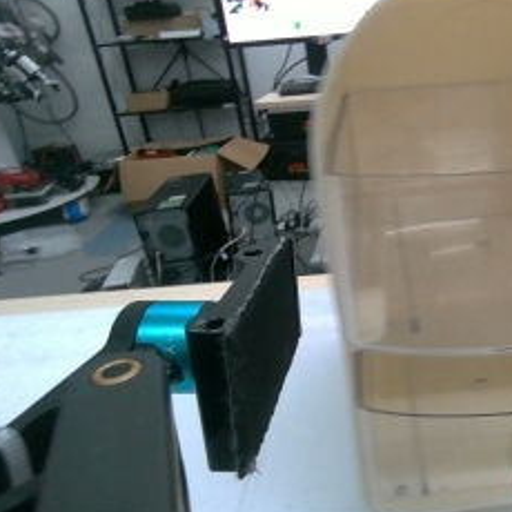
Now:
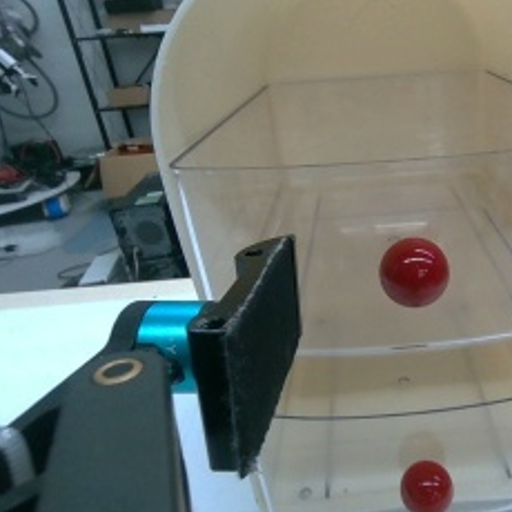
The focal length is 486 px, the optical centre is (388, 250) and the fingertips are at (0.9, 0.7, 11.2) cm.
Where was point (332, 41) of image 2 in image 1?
[411, 50]
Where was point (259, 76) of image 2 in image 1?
[341, 84]
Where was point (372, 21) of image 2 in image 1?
[450, 31]
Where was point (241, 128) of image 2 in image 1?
[344, 134]
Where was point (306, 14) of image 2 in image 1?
[387, 24]
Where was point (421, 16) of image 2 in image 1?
[497, 27]
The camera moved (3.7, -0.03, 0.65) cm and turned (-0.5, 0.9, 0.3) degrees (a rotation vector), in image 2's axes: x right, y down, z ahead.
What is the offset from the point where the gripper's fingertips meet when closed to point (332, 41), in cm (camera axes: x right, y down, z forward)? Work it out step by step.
Same point in image 1: (411, 50)
Lens distortion: small
Without the rotation = (411, 50) rotated by (0.5, -0.9, -0.3) degrees = (402, 45)
Shift in x = 402 - 332 = 70 px
Pixels from centre = 402 - 388 = 14 px
Depth = (focal length * move right - pixels from centre * move ahead) / shift = (486 * 3.7 - 14 * 0.65) / 70 = (1798.2 - 9.1) / 70 = 1789.1 / 70 = 25.6 cm
Right of the camera = (x - centre x) * depth / focal length = (332 - 388) * 25.6 / 486 = -2.9 cm
Down from the camera = (y - centre y) * depth / focal length = (41 - 250) * 25.6 / 486 = -11.0 cm
From the fingertips = (right, down, depth) - fingertips = (-2.9, -11.0, 25.6) - (0.9, 0.7, 11.2) = (-3.8, -11.7, 14.4) cm
If I closed now, would that point be between the fingertips? no
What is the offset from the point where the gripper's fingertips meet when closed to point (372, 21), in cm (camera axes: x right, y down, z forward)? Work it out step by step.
Same point in image 1: (450, 31)
Lens distortion: small
Without the rotation = (450, 31) rotated by (0.5, -0.9, -0.3) degrees = (441, 26)
Shift in x = 441 - 372 = 69 px
Pixels from centre = 441 - 388 = 53 px
Depth = (focal length * move right - pixels from centre * move ahead) / shift = (486 * 3.7 - 53 * 0.65) / 69 = (1798.2 - 34.45) / 69 = 1763.75 / 69 = 25.6 cm
Right of the camera = (x - centre x) * depth / focal length = (372 - 388) * 25.6 / 486 = -0.8 cm
Down from the camera = (y - centre y) * depth / focal length = (21 - 250) * 25.6 / 486 = -12.1 cm
From the fingertips = (right, down, depth) - fingertips = (-0.8, -12.1, 25.6) - (0.9, 0.7, 11.2) = (-1.7, -12.8, 14.4) cm
If I closed now, would that point be between the fingertips? no
